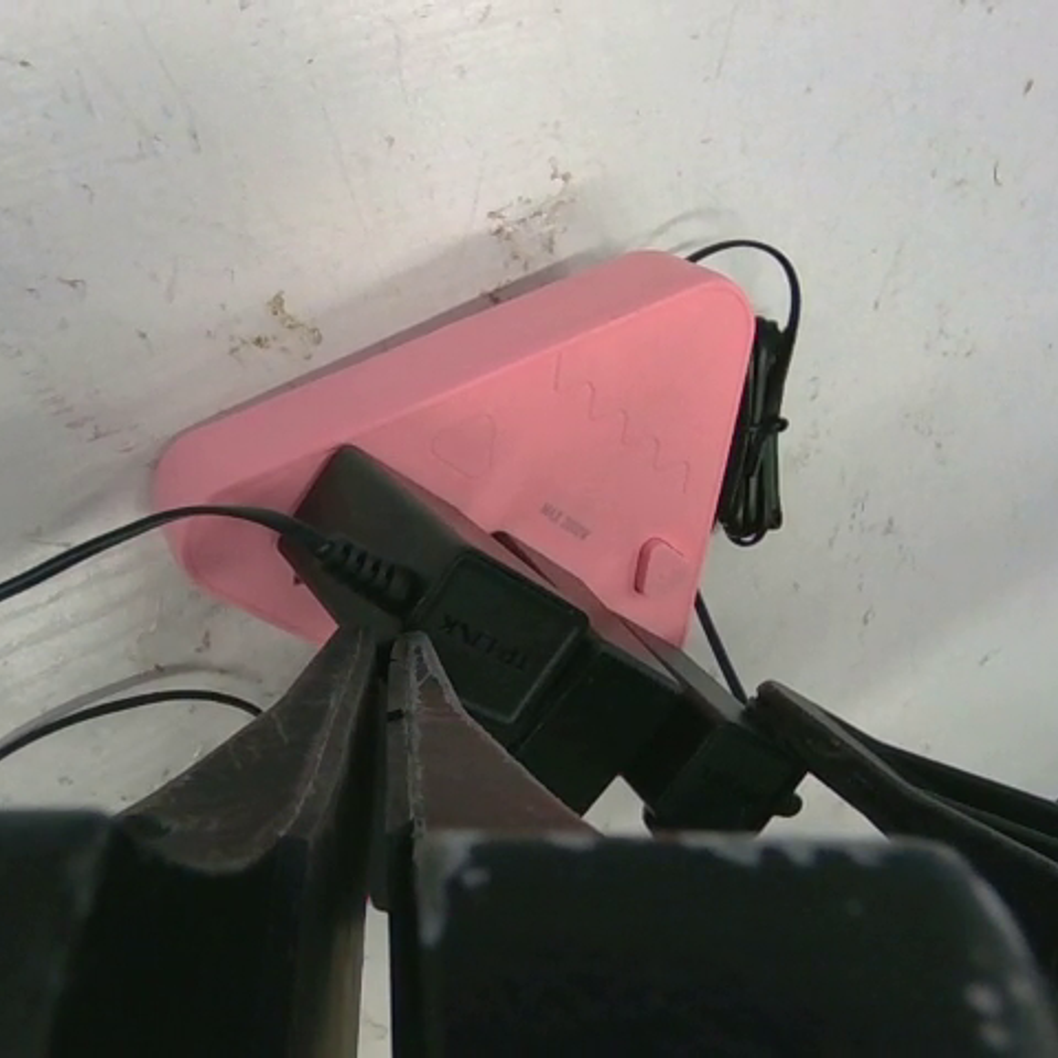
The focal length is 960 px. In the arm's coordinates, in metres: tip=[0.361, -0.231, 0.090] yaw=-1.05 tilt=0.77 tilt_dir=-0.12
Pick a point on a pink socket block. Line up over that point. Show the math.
Pink socket block: at (549, 408)
Where the gripper would land: (296, 581)
Gap right in the picture: about 0.057 m
Gap up in the picture: about 0.029 m
Picture right, in the arm's axes = (cos(yaw), sin(yaw)) = (cos(-1.05), sin(-1.05)) = (0.498, -0.867)
Picture up, in the arm's axes = (-sin(yaw), cos(yaw)) = (0.867, 0.498)
Move = gap right * picture right + gap up * picture up = 0.057 * (0.498, -0.867) + 0.029 * (0.867, 0.498) = (0.054, -0.035) m
Goal = tip + move = (0.361, -0.231) + (0.054, -0.035) = (0.415, -0.266) m
Length of the move = sqrt(0.054^2 + (-0.035)^2) = 0.064 m
Lined up to begin with (within 0.02 m)? 0.064 >= 0.02, so no
